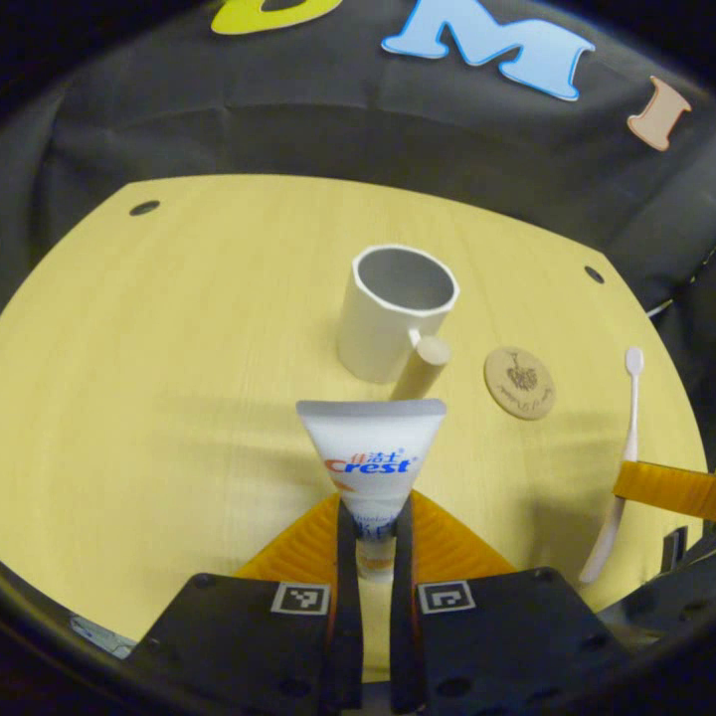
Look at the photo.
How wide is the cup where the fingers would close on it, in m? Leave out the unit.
0.074
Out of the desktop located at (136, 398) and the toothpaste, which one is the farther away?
desktop
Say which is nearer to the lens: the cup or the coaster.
cup
